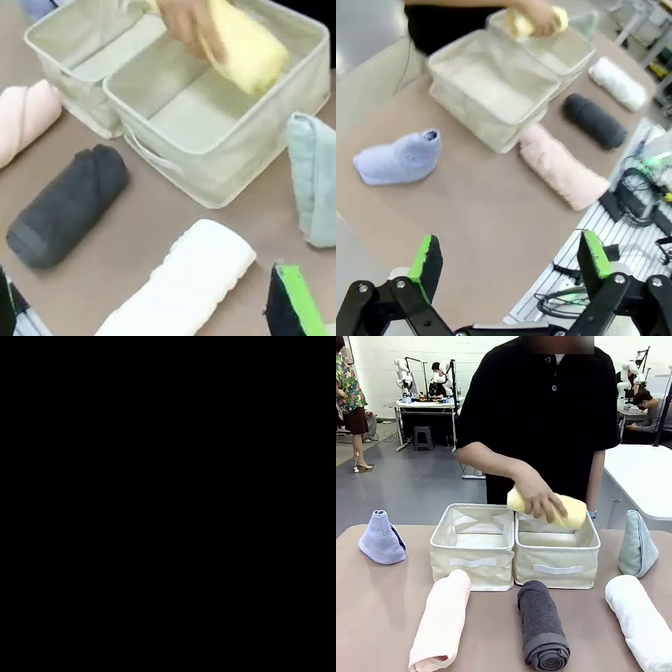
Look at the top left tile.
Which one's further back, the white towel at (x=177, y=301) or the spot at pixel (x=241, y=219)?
The spot at pixel (x=241, y=219).
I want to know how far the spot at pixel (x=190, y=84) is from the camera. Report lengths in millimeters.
About 811 millimeters.
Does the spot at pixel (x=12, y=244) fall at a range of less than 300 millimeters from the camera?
No.
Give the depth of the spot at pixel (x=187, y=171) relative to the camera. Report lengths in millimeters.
About 625 millimeters.
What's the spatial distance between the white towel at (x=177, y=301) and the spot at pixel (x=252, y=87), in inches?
About 11.9 inches.
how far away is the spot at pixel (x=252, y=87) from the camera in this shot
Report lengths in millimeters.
About 640 millimeters.
